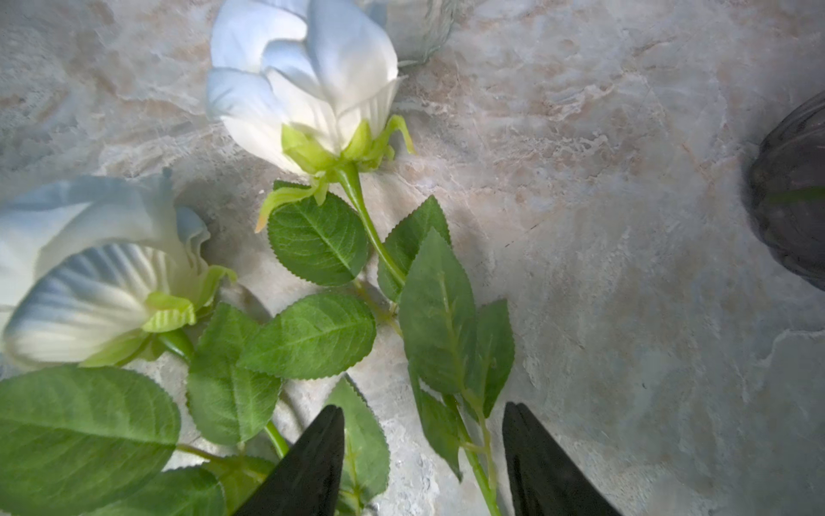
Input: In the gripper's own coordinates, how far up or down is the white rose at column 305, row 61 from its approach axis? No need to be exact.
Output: 10 cm up
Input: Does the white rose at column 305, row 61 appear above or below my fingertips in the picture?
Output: above
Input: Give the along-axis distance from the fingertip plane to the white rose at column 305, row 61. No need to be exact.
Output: 5 cm
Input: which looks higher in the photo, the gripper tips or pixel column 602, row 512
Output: the gripper tips
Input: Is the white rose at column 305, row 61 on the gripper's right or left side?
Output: left
